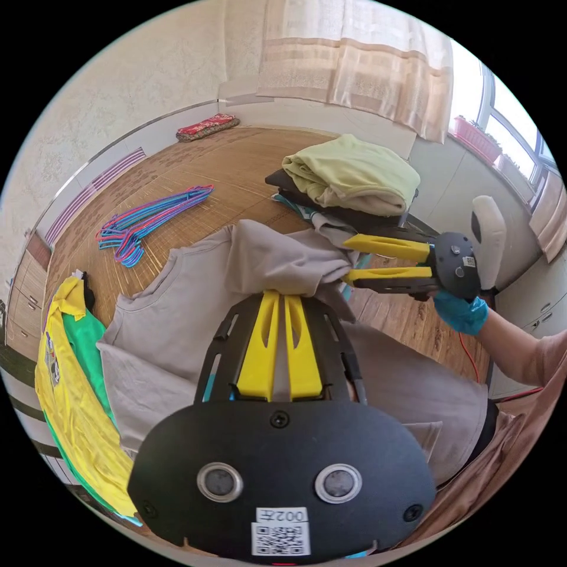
The estimated depth of pixel (291, 438) from the camera is four centimetres.
The estimated depth of pixel (188, 315) from the camera is twenty-seven centimetres.
The estimated depth of pixel (293, 224) from the camera is forty centimetres.
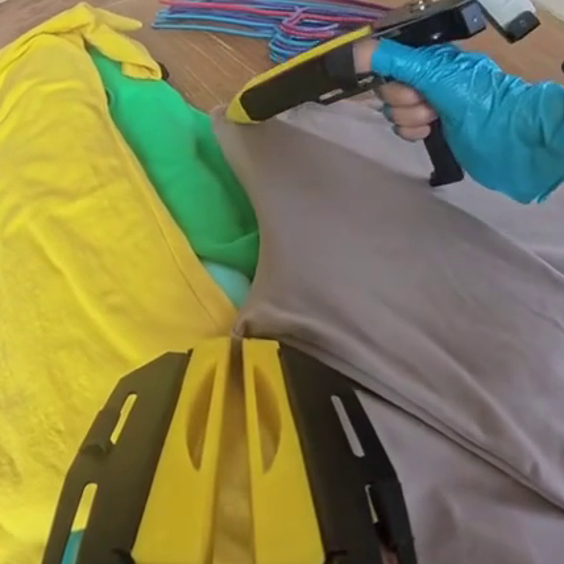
The estimated depth of pixel (210, 58) from the camera is forty-eight centimetres.
The estimated depth of pixel (281, 140) from the camera is thirty centimetres.
The estimated depth of pixel (215, 90) from the camera is forty-two centimetres.
